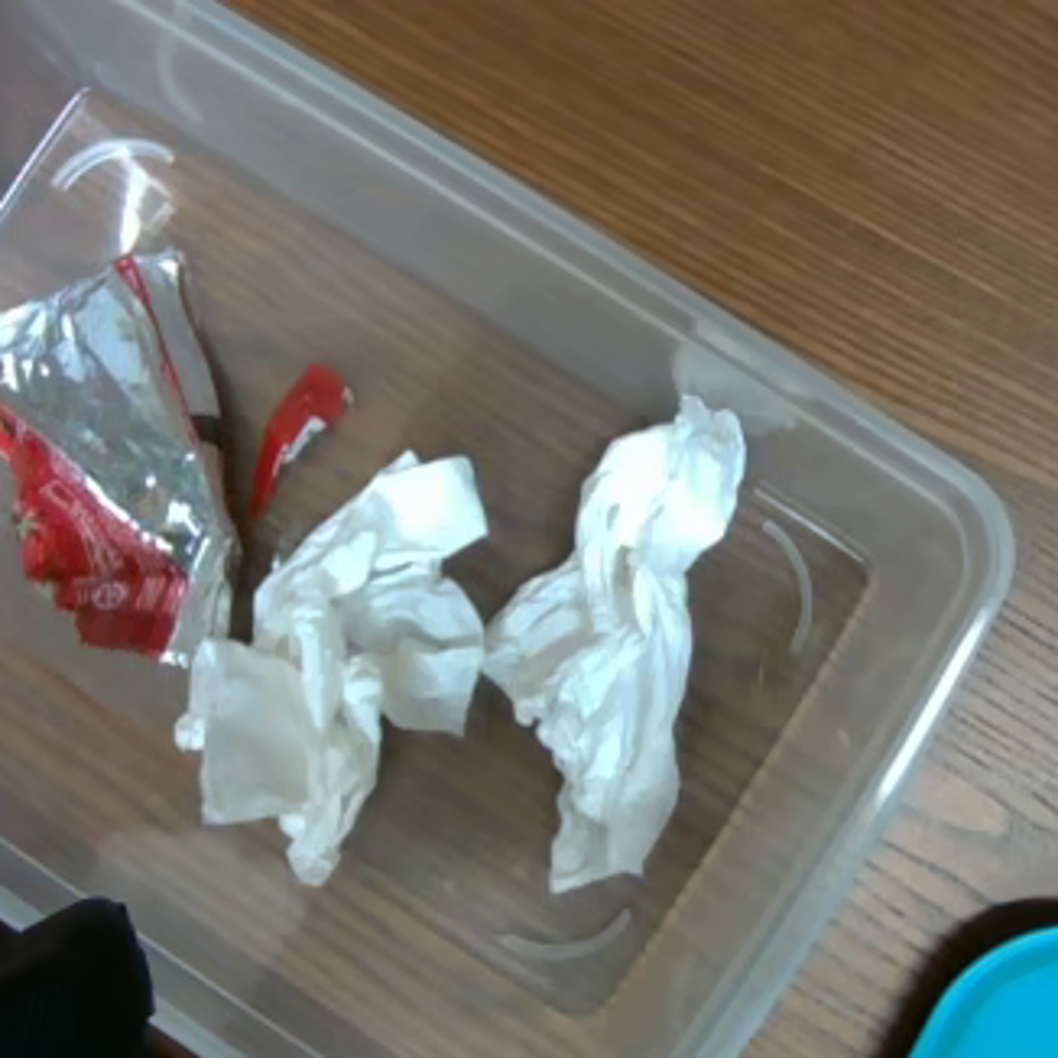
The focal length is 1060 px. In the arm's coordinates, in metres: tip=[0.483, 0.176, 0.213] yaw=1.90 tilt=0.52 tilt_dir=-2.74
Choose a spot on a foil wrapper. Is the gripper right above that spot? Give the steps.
Foil wrapper: pixel (73, 374)
Spot straight below the gripper: (671, 761)
Gap right in the image ≈ -0.178 m
Gap up in the image ≈ 0.109 m
Image right, in the arm's axes = (cos(yaw), sin(yaw)) = (cos(1.90), sin(1.90)) = (-0.323, 0.946)
Image up, in the arm's axes = (-sin(yaw), cos(yaw)) = (-0.946, -0.323)
Move = gap right · image right + gap up · image up = -0.178 · (-0.323, 0.946) + 0.109 · (-0.946, -0.323) = (-0.046, -0.204) m
Target = tip + move = (0.483, 0.176) + (-0.046, -0.204) = (0.437, -0.028) m
Length of the move = √((-0.046)² + (-0.204)²) = 0.209 m
Lined up (within 0.02 m)? 0.209 ≥ 0.02, so no
